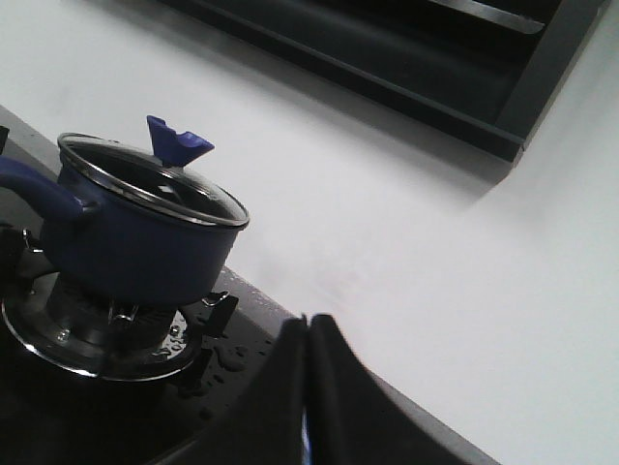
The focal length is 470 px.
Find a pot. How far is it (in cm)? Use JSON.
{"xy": [138, 230], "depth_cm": 36.5}
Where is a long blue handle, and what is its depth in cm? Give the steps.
Location: (48, 198)
Opposite edges: (30, 204), (45, 178)
Apparent span = sqrt((45 - 30)^2 + (204 - 178)^2) = 30 px
True span ≈ 2.1 cm
Depth = focal length * true span / apparent span = 470 * 2.1 / 30 = 32.9 cm
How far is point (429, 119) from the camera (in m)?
0.539
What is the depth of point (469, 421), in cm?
58.0
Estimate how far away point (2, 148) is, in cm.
70.9
